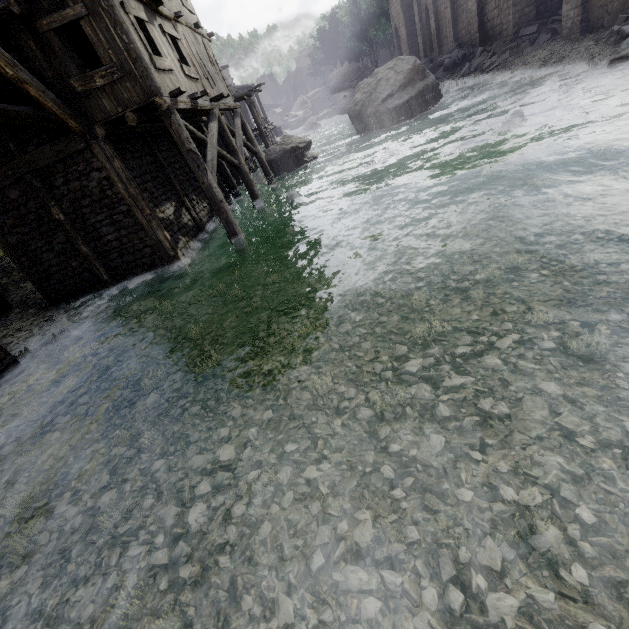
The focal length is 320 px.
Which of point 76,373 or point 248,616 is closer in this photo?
point 248,616

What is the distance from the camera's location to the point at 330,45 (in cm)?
6951

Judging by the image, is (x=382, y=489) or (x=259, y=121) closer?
(x=382, y=489)

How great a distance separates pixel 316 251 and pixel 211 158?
202 inches

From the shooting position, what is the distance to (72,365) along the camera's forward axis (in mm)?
7646

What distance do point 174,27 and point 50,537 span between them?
15.1 meters

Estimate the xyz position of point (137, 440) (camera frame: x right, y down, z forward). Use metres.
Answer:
(-2.69, 1.91, 4.87)

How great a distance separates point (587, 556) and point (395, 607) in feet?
4.77

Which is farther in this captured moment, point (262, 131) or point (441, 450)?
point (262, 131)

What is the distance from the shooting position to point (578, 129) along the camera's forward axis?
923cm

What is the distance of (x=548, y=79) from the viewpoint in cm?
1378

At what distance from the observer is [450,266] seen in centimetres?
602

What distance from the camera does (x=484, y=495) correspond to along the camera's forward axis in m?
2.88

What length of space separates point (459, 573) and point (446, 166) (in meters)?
11.8

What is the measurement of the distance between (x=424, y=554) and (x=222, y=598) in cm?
183

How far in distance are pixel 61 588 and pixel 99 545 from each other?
439 millimetres

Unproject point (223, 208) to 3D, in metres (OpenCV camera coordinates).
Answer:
(-2.87, -3.35, 10.13)

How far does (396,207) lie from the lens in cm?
970

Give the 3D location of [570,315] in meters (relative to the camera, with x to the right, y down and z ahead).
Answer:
(3.35, 0.01, 4.18)

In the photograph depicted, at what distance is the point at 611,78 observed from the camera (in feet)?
35.0

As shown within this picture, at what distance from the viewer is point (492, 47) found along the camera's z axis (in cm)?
2142

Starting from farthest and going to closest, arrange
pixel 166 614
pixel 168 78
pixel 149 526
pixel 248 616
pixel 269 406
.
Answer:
pixel 168 78
pixel 269 406
pixel 149 526
pixel 166 614
pixel 248 616

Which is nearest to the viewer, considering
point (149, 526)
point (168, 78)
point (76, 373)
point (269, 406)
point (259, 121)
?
point (149, 526)
